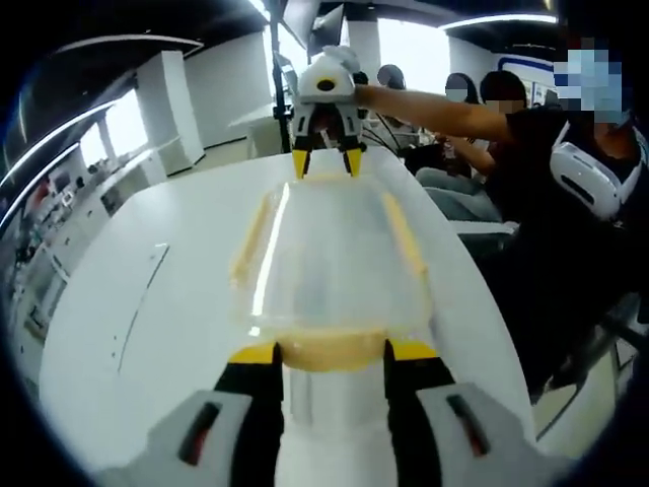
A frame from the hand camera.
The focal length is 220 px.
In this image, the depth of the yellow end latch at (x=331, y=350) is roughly 10.6 cm.
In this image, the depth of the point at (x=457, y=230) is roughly 45.5 cm.
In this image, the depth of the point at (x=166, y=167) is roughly 313.9 cm.
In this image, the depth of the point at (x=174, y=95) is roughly 248.4 cm.
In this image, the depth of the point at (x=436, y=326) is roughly 21.9 cm.
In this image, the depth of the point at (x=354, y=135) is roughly 27.2 cm.
